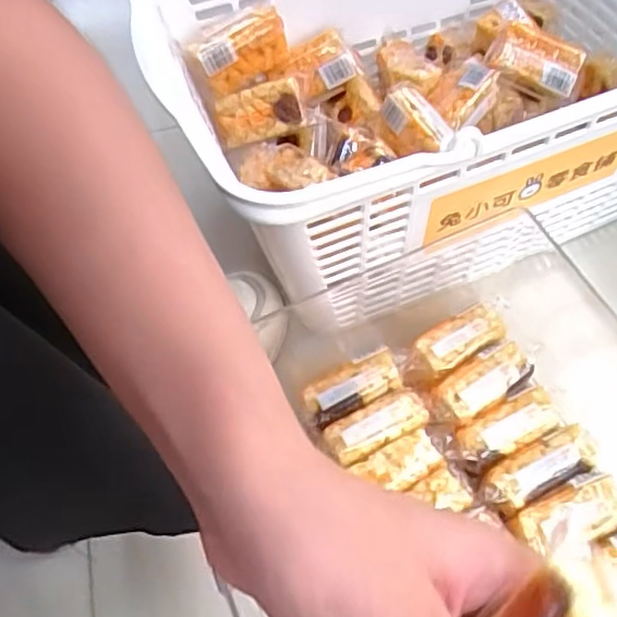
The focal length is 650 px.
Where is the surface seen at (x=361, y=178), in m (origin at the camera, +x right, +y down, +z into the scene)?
(0.029, -0.072, 0.356)

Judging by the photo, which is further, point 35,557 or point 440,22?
point 440,22

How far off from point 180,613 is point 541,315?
33.5cm

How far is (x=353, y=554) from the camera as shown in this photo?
174mm

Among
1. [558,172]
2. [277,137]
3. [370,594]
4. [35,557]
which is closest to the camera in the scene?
[370,594]

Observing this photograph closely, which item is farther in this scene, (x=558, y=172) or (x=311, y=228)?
(x=558, y=172)

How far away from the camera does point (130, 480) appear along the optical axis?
0.308 m

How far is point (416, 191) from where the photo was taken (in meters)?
0.399

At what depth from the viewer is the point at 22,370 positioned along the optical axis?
26.2cm

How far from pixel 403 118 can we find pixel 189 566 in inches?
14.42

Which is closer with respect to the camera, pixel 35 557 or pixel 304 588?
pixel 304 588

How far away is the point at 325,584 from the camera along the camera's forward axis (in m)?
0.170

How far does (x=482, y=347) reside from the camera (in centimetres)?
49.3

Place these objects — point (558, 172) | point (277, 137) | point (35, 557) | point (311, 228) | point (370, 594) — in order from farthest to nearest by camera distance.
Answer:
1. point (277, 137)
2. point (35, 557)
3. point (558, 172)
4. point (311, 228)
5. point (370, 594)

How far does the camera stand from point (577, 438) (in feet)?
1.490

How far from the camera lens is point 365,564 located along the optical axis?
17.3 centimetres

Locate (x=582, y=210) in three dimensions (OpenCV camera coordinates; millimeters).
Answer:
(232, -82, 530)

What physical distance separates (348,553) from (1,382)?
15.3cm

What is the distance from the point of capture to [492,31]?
1.914 ft

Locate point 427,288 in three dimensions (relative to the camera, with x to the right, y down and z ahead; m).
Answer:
(0.099, -0.017, 0.536)

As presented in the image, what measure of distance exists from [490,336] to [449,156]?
186 mm

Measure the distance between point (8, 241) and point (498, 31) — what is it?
494 mm

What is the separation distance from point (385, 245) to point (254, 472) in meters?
0.287
